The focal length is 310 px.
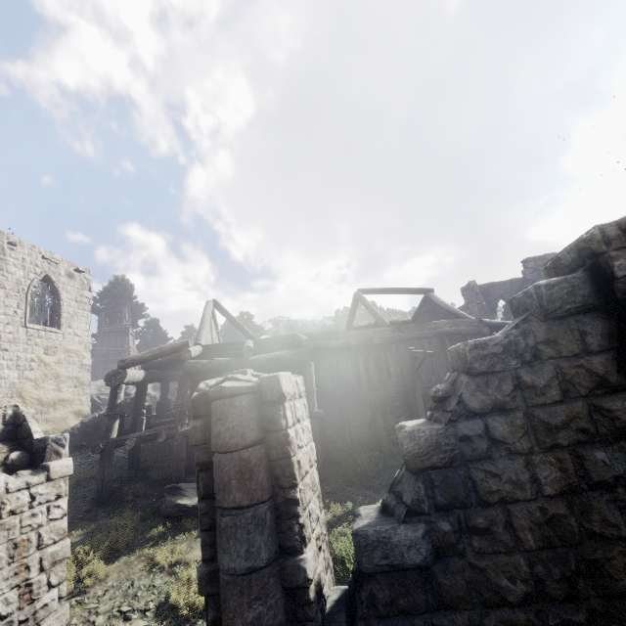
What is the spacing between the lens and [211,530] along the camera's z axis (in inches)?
150

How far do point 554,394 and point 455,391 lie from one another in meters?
1.05

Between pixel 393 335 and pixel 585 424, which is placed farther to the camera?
pixel 393 335

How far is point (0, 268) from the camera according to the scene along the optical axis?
14.6 metres

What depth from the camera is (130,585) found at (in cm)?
640

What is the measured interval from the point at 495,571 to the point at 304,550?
6.80ft

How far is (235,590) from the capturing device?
332 centimetres

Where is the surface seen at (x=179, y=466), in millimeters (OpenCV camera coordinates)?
(-4419, 5066, 10359)

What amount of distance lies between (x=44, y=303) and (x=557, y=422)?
178 ft

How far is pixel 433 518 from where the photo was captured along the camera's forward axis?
3.58 metres

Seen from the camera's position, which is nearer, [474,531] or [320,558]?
[474,531]

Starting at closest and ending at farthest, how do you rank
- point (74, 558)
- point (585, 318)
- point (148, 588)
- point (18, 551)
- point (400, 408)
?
point (585, 318), point (18, 551), point (148, 588), point (74, 558), point (400, 408)

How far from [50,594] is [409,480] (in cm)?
611

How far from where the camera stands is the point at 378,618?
3480mm

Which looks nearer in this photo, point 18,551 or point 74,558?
point 18,551

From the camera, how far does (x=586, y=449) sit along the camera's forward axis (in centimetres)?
345

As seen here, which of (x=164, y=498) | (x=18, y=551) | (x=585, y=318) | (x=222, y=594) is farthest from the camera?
(x=164, y=498)

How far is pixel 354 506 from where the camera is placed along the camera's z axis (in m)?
9.70

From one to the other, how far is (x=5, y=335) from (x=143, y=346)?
42.6 meters

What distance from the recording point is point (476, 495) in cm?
355

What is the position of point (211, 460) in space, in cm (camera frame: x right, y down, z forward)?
(-129, 187, 398)

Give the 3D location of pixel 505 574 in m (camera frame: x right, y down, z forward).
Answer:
(2.06, 2.80, 3.35)

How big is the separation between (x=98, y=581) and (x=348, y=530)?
18.9 ft
